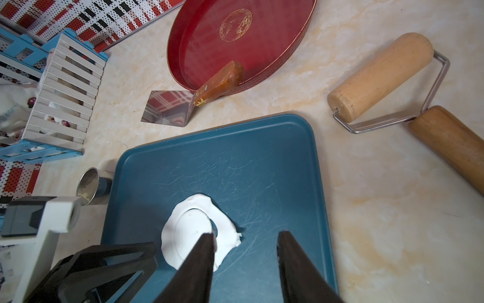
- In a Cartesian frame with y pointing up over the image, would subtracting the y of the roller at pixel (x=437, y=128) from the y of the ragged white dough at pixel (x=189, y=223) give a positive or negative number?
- negative
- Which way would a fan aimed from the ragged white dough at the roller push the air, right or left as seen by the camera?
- right
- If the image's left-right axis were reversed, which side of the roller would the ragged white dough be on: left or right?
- right
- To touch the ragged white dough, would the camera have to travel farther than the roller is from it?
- yes
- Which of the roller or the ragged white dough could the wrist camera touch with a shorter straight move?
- the roller
